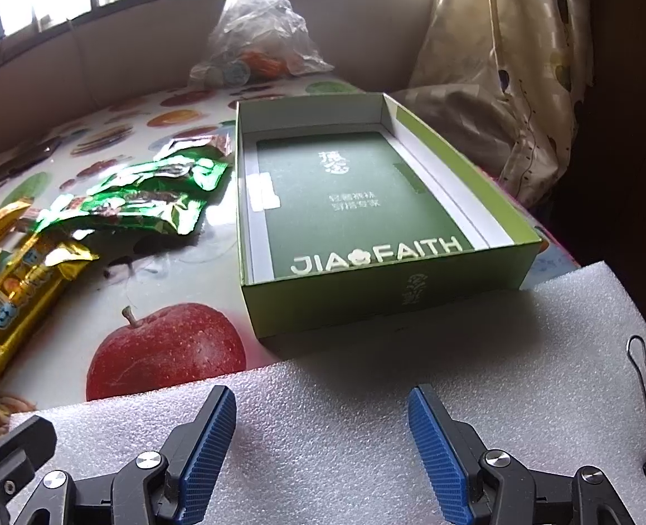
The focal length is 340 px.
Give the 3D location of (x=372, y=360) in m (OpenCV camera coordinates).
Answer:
(0.021, 0.040, 0.138)

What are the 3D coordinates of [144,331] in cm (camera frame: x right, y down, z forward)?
(-9.0, 3.3, 15.4)

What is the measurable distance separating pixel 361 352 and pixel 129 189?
0.220m

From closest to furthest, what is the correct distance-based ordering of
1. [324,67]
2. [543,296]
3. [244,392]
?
1. [244,392]
2. [543,296]
3. [324,67]

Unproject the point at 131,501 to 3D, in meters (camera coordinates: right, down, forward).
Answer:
(-0.041, 0.050, 0.051)

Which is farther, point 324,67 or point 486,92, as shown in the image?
point 486,92

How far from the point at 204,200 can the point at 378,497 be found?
0.695 ft

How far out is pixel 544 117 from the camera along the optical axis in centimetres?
49.0

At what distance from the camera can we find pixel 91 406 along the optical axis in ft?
0.389

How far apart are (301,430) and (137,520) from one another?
7.5 centimetres

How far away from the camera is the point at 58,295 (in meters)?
0.169

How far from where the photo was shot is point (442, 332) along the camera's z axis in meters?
0.147

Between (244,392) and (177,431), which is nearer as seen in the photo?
(177,431)

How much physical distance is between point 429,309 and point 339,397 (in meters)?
0.065

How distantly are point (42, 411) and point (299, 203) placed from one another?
0.198 m

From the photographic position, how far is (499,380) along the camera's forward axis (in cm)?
12.6

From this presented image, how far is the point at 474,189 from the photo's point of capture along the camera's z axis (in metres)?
0.205

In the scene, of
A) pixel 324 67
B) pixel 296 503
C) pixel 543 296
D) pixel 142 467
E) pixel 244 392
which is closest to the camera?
pixel 142 467

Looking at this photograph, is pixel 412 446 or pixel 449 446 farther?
pixel 412 446

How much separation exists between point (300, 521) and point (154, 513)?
0.058 meters

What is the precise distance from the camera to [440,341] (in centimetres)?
14.3

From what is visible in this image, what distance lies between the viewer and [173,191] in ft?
0.763

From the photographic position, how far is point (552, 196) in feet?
2.130
